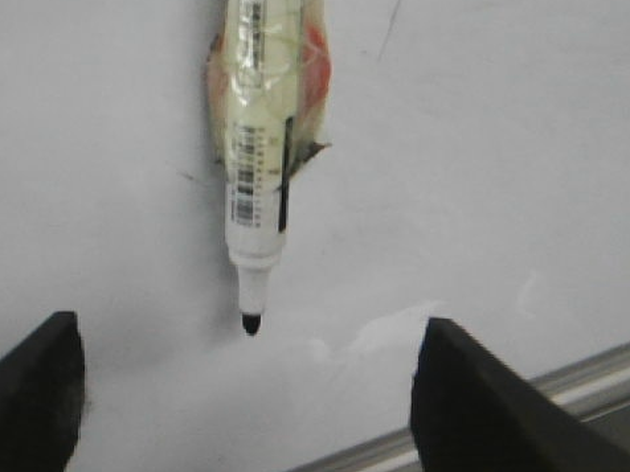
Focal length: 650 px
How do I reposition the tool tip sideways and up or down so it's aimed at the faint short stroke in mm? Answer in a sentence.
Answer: It needs 36 mm to the right and 50 mm up.
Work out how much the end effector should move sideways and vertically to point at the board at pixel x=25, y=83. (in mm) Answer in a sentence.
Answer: Shift it 50 mm to the left and 39 mm up.
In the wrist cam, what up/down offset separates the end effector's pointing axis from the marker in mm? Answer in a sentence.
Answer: It's 34 mm up.
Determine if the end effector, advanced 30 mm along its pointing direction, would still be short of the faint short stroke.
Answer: Yes
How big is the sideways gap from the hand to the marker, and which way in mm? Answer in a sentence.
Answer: It's 3 mm to the right.
